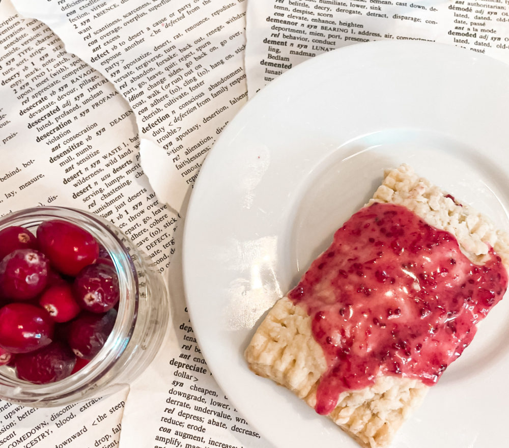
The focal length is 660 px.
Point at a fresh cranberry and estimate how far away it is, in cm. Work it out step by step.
Location: (67, 246)
Endpoints: (38, 226), (92, 262)
Size in pixels = sqrt((92 - 38)^2 + (262 - 226)^2) = 65 px
Physical size ≈ 1.9 cm
Distance from the camera = focal length * physical size / size in pixels = 660 * 1.9 / 65 = 19.3 cm
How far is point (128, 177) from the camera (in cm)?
25.0
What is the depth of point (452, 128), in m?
0.24
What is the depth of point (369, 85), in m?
0.24
